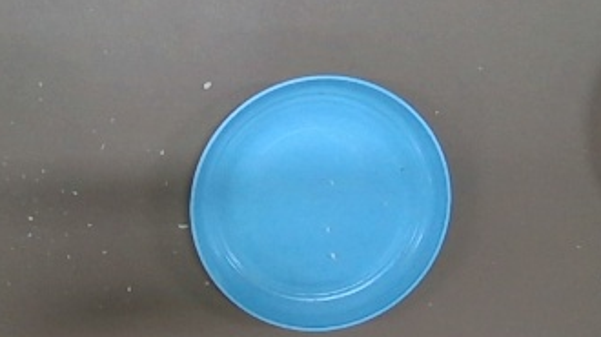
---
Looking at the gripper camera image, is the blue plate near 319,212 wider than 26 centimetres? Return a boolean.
false

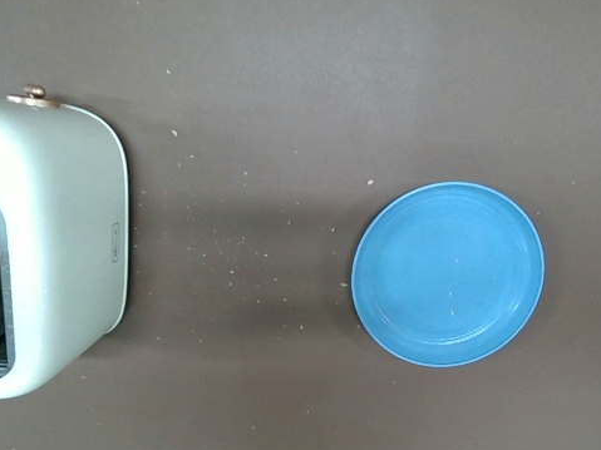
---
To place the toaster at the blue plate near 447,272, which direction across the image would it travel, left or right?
right

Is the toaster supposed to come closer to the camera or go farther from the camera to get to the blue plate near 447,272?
farther

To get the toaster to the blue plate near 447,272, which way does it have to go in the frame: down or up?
down

